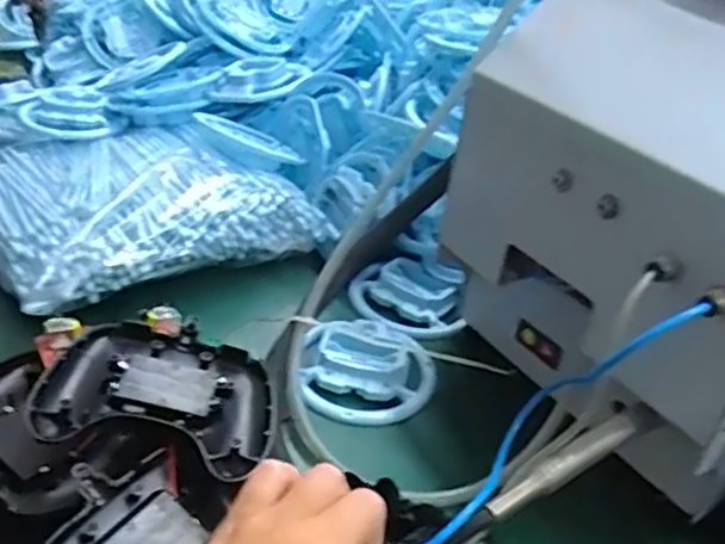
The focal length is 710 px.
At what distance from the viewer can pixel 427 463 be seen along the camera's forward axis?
46.6 centimetres

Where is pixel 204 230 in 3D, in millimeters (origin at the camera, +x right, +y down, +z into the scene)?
(-121, -32, 547)

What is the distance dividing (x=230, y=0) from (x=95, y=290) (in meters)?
0.482

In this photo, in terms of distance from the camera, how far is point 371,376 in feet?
1.592

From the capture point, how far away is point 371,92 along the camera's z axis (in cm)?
69.0

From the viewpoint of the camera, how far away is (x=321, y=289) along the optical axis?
1.640ft

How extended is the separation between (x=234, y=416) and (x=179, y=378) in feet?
0.128

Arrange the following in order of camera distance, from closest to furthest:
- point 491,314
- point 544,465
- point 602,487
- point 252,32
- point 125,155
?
point 544,465, point 602,487, point 491,314, point 125,155, point 252,32

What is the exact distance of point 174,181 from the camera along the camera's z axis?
1.897ft

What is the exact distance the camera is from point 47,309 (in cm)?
49.2

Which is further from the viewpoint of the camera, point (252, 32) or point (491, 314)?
point (252, 32)

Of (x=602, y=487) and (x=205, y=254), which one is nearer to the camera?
(x=602, y=487)

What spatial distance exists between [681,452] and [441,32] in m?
0.449

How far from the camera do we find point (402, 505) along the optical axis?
15.79 inches

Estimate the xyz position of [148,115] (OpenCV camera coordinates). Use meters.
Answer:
(-0.214, -0.157, 0.714)

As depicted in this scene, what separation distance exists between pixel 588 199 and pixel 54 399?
30.0 centimetres

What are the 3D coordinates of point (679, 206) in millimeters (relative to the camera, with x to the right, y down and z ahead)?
(145, -30, 328)

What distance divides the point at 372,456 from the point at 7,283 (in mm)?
294

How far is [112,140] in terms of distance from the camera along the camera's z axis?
2.315 ft

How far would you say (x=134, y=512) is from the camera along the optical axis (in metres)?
0.358

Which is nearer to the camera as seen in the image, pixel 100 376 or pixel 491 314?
pixel 100 376

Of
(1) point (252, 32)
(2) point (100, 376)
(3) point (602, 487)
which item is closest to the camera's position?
(2) point (100, 376)

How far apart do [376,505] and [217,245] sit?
298 mm
